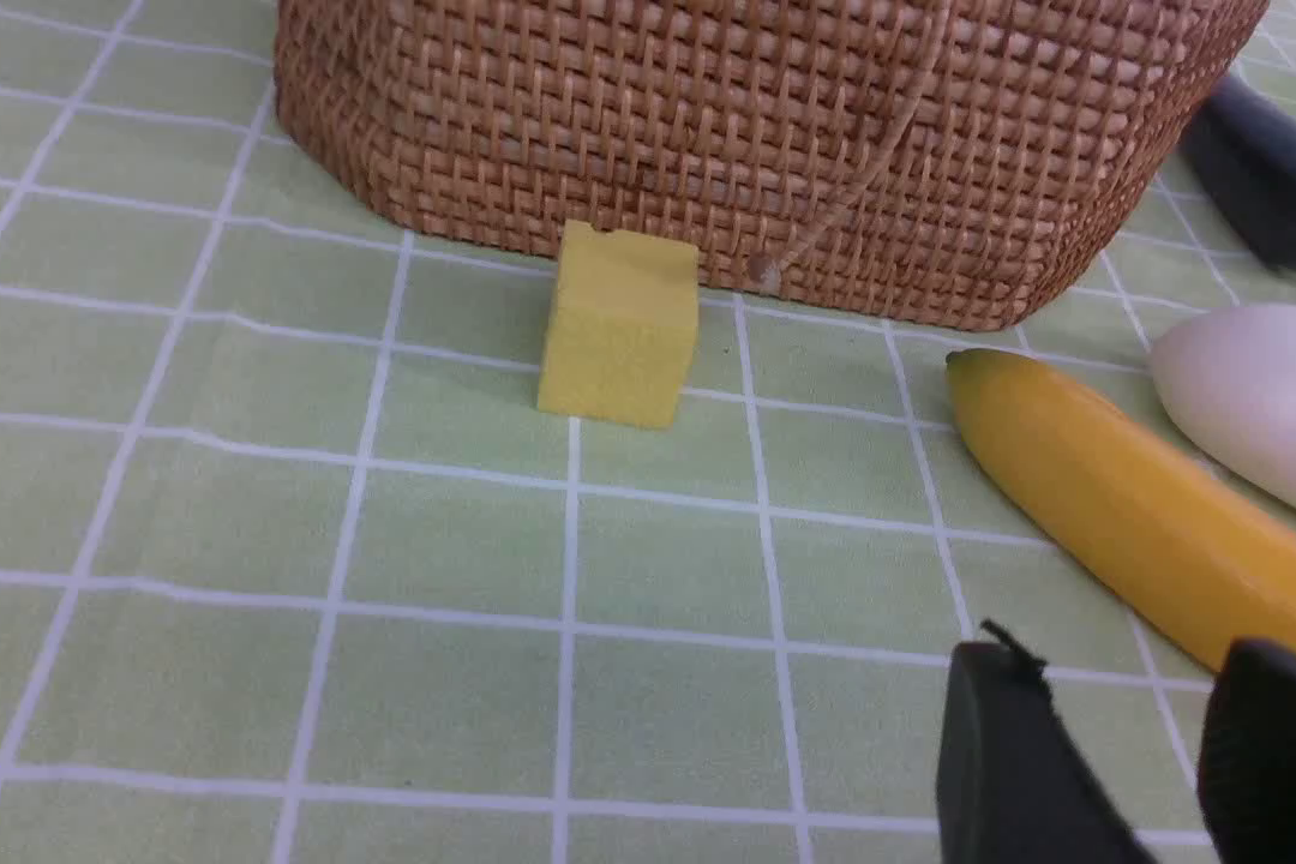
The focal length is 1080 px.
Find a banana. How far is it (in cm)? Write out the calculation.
Pixel: (1223, 577)
Edges: (1154, 626), (1238, 494)
Apparent size = √((1238 - 1154)² + (626 - 494)²) = 156 px
True size ≈ 3.7 cm
Distance from the camera = focal length · true size / apparent size = 1080 · 3.7 / 156 = 25.6 cm
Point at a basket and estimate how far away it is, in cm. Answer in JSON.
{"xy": [898, 151], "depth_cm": 27.0}
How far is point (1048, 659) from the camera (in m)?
0.255
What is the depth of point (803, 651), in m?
0.236
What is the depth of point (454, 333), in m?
0.271
